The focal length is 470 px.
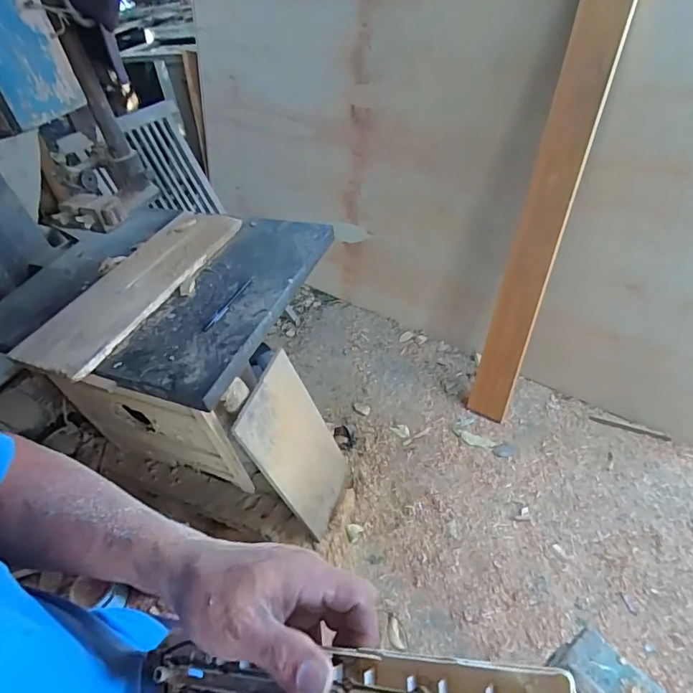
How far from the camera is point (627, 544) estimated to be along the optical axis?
130.2cm

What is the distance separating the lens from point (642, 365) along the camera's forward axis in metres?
1.519

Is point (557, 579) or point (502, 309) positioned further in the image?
point (502, 309)

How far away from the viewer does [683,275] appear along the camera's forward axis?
1371 millimetres

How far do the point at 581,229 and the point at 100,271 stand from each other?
4.422 feet

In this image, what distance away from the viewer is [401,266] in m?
2.066

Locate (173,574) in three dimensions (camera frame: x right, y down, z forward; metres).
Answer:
(-0.103, 0.136, 0.277)

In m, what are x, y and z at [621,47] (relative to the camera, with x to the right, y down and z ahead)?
(0.672, -0.730, 1.138)

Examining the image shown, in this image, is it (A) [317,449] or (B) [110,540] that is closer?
(B) [110,540]

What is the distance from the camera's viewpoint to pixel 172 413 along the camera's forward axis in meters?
1.148

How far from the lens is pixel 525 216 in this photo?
1.467 metres

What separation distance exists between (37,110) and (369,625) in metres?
0.784

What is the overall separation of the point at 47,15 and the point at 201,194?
188.7 cm

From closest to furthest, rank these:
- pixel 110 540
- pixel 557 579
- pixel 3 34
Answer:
pixel 110 540, pixel 3 34, pixel 557 579

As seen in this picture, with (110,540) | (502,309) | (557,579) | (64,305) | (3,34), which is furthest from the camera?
(502,309)

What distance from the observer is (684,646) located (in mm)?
1123

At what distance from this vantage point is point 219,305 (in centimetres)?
87.4

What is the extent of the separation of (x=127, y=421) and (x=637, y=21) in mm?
1696

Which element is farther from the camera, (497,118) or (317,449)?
(497,118)

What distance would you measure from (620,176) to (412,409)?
0.974 meters

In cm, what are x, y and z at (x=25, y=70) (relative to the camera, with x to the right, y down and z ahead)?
(-44.5, -38.2, 64.5)

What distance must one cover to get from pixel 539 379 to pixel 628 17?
1091 millimetres

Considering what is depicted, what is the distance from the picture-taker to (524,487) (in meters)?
1.447
